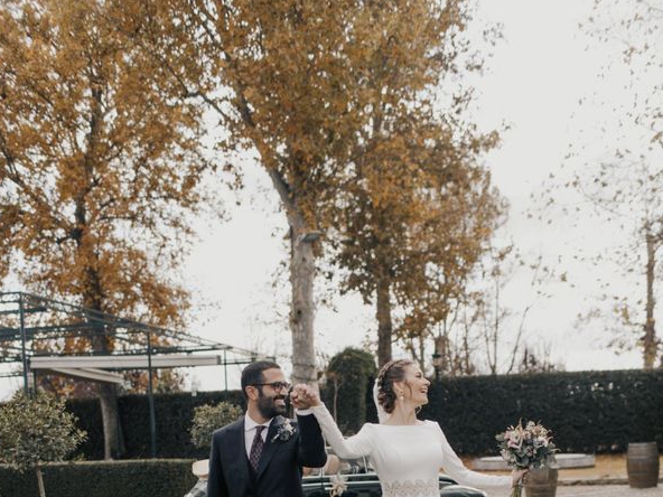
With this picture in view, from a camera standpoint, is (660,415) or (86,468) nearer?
(86,468)

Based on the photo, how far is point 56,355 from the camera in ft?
96.4

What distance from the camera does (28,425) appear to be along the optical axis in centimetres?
1795

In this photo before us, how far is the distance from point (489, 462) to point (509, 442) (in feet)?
71.7

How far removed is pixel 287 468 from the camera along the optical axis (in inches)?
223

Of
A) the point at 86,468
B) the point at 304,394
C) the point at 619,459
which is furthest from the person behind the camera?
the point at 619,459

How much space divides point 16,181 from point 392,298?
12130 millimetres

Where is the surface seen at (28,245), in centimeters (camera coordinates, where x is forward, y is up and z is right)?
(3259, 8, -902)

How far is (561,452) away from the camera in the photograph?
32132 millimetres

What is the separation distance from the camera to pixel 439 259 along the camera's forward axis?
3219cm

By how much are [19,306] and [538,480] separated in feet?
36.4

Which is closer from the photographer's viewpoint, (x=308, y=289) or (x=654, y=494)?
(x=654, y=494)

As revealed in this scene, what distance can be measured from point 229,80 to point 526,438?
62.0 feet

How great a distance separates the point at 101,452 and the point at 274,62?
16.8 metres

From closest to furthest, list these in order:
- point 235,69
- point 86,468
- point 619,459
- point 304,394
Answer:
point 304,394 < point 86,468 < point 235,69 < point 619,459

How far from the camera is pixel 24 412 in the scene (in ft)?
59.7

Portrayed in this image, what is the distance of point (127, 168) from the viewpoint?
34.5m

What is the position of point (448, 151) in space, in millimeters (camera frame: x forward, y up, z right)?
(32991, 2933, 3543)

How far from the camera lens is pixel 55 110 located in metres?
32.5

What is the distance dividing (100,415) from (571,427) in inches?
596

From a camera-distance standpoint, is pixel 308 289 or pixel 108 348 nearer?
pixel 308 289

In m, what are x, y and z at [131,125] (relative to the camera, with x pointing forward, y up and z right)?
(33.21, 3.73, -6.07)

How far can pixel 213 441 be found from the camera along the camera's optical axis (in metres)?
5.95
